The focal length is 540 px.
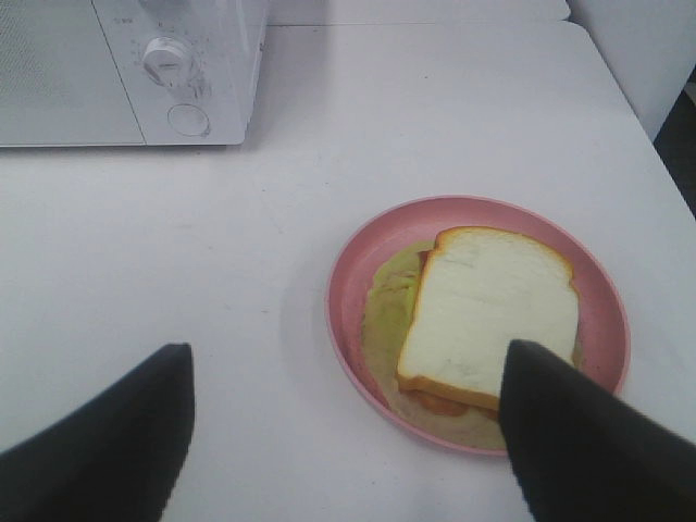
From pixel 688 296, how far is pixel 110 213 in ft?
1.579

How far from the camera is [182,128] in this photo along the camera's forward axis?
501mm

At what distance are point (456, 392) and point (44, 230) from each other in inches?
14.58

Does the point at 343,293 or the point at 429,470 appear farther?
the point at 343,293

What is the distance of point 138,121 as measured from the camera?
1.623ft

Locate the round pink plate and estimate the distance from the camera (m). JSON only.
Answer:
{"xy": [339, 295], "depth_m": 0.402}

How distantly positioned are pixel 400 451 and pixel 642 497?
0.294m

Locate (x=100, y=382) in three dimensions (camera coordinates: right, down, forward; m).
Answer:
(-0.171, 0.099, 0.380)

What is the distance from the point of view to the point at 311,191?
0.498 meters

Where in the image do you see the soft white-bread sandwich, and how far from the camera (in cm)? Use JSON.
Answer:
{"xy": [489, 315], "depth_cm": 35.2}

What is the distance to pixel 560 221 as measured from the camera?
1.553 ft

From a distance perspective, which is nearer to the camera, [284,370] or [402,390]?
[402,390]

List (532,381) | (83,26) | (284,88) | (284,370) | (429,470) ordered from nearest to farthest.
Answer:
(532,381)
(429,470)
(284,370)
(83,26)
(284,88)

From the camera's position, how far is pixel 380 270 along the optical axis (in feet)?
1.369

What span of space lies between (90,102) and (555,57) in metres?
0.502

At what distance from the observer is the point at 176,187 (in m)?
0.503

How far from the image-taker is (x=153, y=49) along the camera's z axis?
1.394 feet

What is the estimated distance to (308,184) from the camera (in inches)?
19.86

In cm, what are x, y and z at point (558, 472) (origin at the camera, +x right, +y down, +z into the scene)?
(3.7, 4.0, 9.5)
